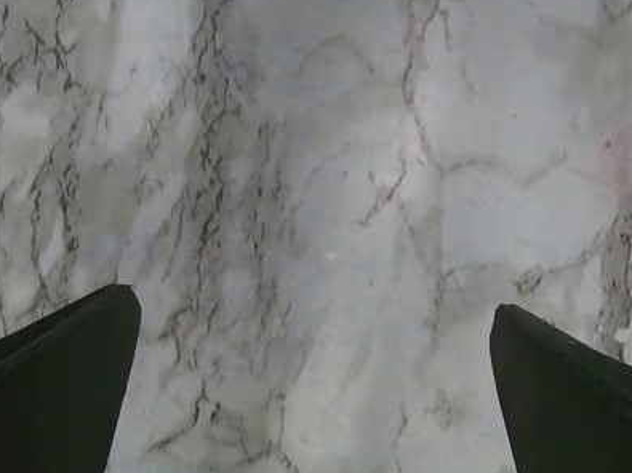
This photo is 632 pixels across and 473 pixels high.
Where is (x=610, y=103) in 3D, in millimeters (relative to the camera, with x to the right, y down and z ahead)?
(123, -56, 258)

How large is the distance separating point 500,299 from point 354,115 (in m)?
0.093

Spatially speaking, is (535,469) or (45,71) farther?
(45,71)

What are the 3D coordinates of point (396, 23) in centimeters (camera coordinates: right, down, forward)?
(3.0, -8.1, 23.8)

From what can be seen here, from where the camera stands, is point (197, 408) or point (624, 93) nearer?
point (197, 408)

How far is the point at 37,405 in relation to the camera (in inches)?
4.01

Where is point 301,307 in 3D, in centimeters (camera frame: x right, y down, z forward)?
(-0.5, 2.6, 23.2)

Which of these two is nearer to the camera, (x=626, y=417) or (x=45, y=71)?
(x=626, y=417)

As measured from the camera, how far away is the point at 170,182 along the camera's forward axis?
22.1cm

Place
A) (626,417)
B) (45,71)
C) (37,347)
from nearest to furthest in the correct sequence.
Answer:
(626,417) < (37,347) < (45,71)

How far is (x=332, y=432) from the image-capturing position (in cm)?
23.5

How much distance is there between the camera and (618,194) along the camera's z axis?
0.854 feet

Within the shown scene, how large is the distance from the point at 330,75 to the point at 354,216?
0.053 metres

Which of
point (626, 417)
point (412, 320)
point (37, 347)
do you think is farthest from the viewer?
point (412, 320)

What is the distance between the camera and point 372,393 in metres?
0.238

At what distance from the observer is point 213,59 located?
22.3 cm

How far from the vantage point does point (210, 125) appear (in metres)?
0.223

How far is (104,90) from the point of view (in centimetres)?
21.6

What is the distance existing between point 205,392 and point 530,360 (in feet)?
0.454

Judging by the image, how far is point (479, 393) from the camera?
0.248m

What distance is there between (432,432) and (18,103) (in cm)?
19.2

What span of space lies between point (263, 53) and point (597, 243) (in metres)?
0.156

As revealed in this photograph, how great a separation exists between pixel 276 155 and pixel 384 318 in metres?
0.074
